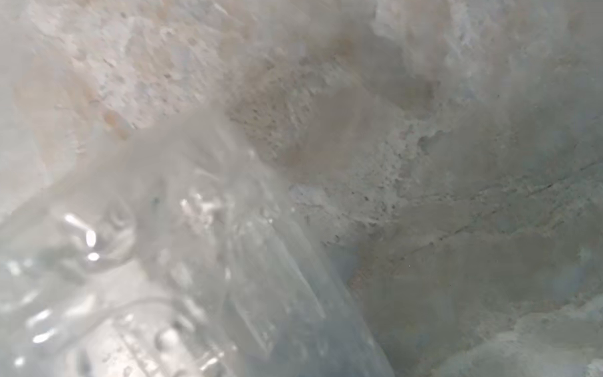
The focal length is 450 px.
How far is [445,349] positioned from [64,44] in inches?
4.98

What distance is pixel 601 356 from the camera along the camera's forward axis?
0.425 ft

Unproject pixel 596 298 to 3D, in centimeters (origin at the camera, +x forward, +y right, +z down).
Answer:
(12.7, 8.2, 2.9)

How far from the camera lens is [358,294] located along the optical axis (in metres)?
0.12

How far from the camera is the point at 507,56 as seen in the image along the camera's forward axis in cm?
11.8

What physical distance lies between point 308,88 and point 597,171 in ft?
0.26

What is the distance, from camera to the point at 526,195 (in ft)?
0.40

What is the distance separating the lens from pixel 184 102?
4.53 inches

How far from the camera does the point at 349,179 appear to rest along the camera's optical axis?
12.0 centimetres

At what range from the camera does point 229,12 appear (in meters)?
0.11

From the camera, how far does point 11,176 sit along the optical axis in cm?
11.5

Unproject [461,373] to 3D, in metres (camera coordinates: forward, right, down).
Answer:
(0.128, 0.046, 0.050)

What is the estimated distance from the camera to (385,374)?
127 millimetres

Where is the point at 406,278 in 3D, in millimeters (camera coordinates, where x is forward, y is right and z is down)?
(124, 29, 24)

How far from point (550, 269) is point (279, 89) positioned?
0.284 ft

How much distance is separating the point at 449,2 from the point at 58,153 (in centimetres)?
10.4

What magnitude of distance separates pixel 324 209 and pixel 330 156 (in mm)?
13

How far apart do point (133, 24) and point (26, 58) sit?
0.093ft
